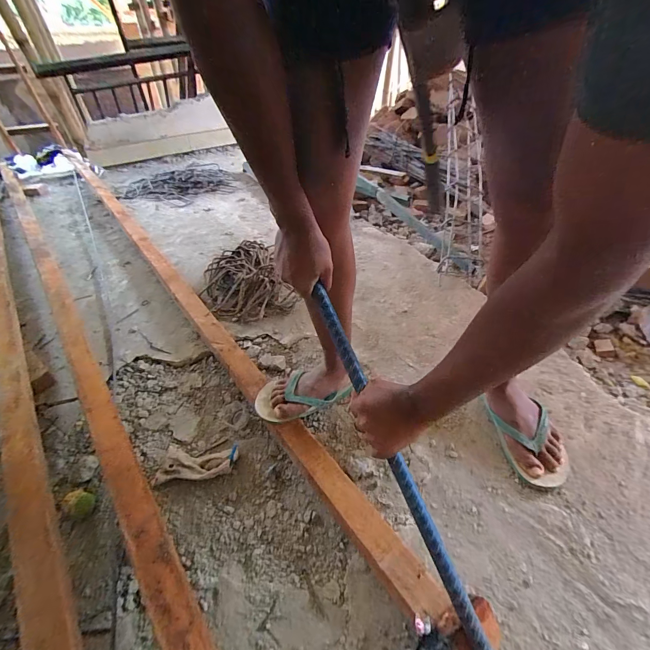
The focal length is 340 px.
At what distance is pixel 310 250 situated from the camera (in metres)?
0.492

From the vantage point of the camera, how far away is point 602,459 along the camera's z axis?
666 millimetres

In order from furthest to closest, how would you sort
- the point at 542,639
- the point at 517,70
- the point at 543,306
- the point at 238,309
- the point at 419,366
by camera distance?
1. the point at 238,309
2. the point at 419,366
3. the point at 542,639
4. the point at 517,70
5. the point at 543,306

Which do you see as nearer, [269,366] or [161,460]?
[161,460]

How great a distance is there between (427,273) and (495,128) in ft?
2.542

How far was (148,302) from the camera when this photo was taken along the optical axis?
114.4cm

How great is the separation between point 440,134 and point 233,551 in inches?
81.22

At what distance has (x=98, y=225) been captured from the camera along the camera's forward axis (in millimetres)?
1575

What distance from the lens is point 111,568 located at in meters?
0.602

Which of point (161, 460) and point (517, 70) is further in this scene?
point (161, 460)

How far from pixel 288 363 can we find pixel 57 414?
1.889 feet

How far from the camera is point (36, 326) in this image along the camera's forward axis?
1.043 metres

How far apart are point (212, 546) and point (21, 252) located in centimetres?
140.7

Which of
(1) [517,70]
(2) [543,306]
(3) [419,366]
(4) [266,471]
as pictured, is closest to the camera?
(2) [543,306]

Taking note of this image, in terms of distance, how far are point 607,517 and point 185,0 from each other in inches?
36.60

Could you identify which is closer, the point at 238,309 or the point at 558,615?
the point at 558,615

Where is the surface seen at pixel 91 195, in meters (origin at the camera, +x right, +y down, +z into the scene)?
(-1.277, -0.710, 1.855)

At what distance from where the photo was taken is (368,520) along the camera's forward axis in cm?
58.1

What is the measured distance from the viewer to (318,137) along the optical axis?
1.517 feet

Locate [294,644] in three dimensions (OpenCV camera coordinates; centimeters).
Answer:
(-4.6, 48.1, 51.1)

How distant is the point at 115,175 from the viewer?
6.921 feet

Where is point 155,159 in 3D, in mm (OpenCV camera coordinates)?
(-1072, -1049, 2153)

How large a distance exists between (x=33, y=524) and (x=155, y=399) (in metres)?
0.340
